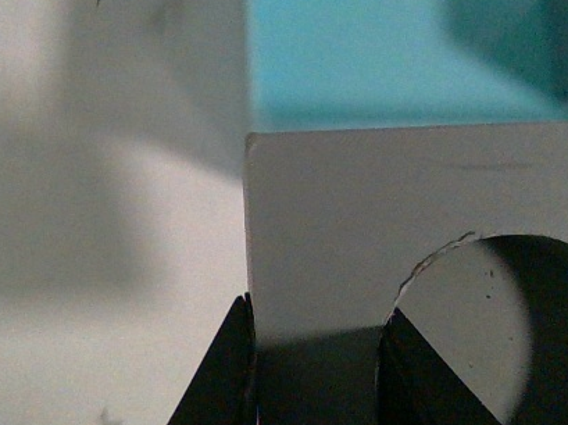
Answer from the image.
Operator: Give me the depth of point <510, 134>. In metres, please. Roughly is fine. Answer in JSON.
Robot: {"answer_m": 0.10}
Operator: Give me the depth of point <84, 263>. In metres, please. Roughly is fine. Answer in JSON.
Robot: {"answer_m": 0.30}
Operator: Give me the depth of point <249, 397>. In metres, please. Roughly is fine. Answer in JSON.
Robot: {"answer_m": 0.08}
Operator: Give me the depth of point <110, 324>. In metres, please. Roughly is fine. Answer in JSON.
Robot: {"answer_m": 0.29}
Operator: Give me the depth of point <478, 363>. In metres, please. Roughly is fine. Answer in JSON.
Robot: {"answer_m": 0.11}
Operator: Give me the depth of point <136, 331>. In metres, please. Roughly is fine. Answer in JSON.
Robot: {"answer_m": 0.29}
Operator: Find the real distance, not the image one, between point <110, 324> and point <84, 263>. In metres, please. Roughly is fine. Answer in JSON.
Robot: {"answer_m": 0.04}
